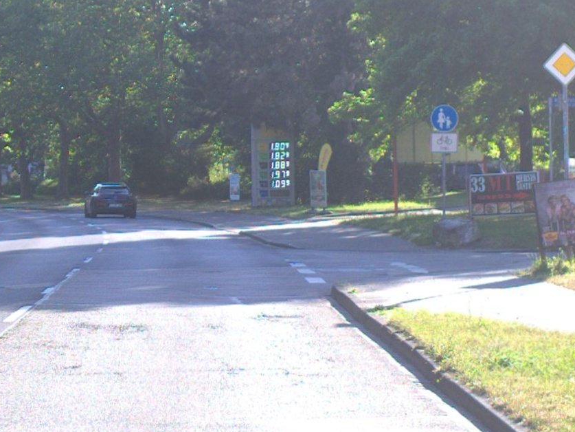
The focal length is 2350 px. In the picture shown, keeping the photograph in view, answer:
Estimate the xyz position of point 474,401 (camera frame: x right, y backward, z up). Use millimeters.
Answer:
(1291, -16380, -1274)

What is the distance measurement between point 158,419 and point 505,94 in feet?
144

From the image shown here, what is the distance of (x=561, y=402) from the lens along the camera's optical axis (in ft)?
48.8

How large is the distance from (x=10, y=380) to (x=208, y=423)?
3.23 m

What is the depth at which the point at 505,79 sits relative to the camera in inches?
2328

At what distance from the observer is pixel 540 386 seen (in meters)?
16.0

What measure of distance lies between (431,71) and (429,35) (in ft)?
7.55

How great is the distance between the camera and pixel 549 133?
6984 cm

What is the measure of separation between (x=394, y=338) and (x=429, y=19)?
1471 inches

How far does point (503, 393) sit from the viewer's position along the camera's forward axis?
15.7 meters

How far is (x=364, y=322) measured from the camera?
2607cm

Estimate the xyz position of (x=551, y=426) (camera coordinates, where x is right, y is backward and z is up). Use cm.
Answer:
(151, -1360, -120)

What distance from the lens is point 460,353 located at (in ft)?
60.6

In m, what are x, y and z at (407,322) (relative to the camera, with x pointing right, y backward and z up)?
(1.21, -23.79, -1.06)

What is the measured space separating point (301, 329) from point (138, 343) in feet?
9.99

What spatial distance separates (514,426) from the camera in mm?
14240

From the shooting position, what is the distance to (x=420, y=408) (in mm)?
16014

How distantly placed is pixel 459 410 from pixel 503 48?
132ft
